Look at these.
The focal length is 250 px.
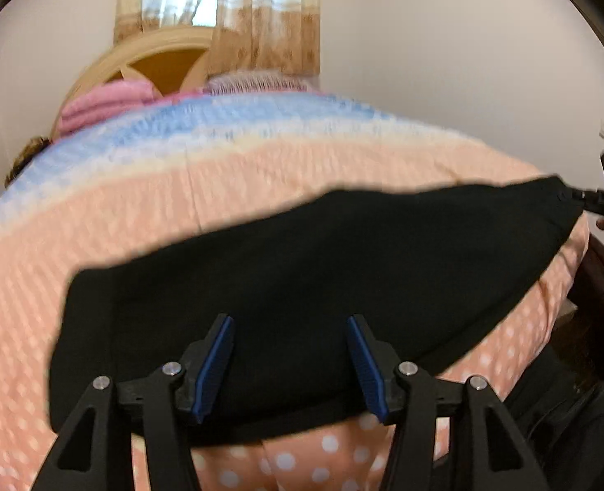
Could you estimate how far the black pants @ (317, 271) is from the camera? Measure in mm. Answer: 157
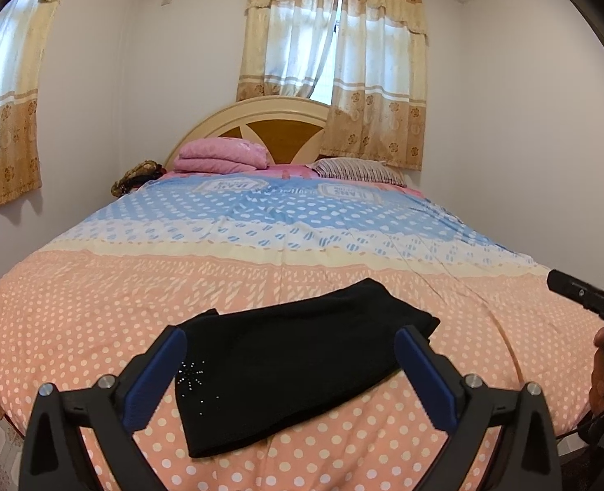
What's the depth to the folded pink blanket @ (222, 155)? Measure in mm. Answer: 1437
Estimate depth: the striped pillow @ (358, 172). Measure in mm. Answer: 1597
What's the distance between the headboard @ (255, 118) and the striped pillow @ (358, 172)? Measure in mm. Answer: 868
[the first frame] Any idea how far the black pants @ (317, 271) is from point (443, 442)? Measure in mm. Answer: 141
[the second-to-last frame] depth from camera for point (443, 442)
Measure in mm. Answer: 99
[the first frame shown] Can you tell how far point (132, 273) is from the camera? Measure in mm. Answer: 141
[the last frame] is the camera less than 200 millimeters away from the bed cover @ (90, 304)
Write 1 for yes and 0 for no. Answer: 0
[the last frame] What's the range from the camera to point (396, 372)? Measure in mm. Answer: 260
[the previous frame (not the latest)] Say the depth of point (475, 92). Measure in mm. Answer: 1069
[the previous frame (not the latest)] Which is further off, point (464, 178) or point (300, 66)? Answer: point (300, 66)
